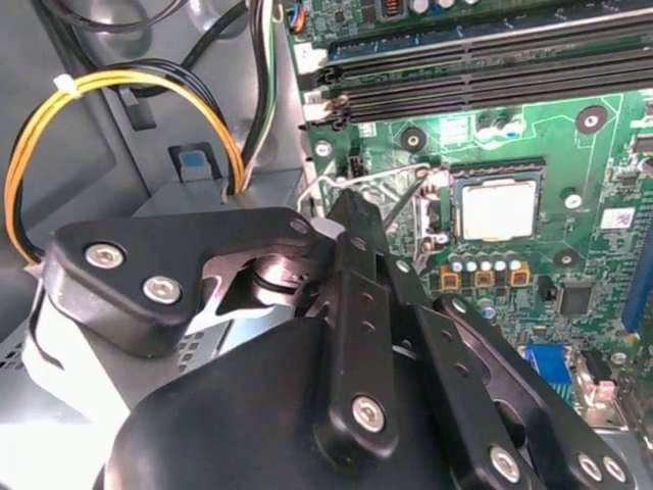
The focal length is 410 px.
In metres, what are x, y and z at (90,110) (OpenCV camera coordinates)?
(-0.122, -0.068, 0.207)

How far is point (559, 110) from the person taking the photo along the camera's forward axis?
17.3cm

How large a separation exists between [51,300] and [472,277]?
0.672 feet

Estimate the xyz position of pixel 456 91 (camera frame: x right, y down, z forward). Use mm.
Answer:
(55, -63, 170)

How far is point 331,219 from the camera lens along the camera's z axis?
0.152 meters

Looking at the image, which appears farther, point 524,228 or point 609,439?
point 609,439

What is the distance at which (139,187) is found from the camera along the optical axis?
0.240m

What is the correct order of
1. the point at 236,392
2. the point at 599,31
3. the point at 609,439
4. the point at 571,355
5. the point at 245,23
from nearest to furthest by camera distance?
the point at 236,392, the point at 599,31, the point at 245,23, the point at 609,439, the point at 571,355

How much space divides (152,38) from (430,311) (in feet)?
0.602

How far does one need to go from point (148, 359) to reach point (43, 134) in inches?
6.13

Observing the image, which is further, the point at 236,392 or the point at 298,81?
the point at 298,81

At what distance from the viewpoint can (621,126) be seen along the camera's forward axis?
0.172m

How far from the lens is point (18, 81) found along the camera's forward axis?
16.8cm

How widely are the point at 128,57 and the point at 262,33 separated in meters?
0.080

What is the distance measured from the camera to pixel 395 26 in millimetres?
162

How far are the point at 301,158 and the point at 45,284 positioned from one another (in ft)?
0.522

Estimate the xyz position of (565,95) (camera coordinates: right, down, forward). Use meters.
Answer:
(0.099, -0.060, 0.164)

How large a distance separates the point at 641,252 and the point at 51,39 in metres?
0.305

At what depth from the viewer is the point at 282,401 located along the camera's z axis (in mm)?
69

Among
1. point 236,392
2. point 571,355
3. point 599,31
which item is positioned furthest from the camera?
point 571,355

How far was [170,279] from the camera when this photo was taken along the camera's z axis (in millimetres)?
76

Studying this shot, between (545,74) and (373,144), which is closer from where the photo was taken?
(545,74)

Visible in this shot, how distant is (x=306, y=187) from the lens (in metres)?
0.210
